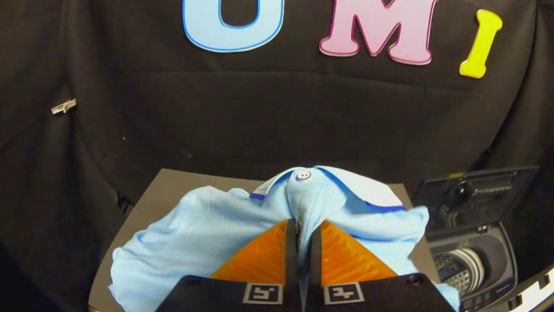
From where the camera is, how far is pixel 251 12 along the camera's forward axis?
50.6 cm

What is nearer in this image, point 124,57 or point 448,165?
point 124,57

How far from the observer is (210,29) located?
534mm

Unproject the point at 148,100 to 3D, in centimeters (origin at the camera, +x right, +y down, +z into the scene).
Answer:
(-43.8, -19.4, 68.8)

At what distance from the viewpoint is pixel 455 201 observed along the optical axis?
33.7cm

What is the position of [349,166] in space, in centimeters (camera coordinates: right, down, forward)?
(26.2, 4.6, 84.0)

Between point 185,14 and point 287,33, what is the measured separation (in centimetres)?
29.6

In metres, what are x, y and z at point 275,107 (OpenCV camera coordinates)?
(-0.006, -0.166, 0.698)

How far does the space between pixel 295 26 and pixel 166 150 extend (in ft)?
2.169

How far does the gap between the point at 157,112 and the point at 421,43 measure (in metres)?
0.885

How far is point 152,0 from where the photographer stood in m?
0.455

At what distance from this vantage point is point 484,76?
1.853 ft

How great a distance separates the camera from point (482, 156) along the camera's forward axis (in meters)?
0.812

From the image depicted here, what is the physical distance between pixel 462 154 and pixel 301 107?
760mm

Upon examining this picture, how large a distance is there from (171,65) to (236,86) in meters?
0.219

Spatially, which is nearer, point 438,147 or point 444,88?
point 444,88

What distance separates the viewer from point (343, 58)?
23.14 inches

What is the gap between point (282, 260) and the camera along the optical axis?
102 mm

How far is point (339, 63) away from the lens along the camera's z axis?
0.599 meters

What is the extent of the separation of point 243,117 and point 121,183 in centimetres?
74.6
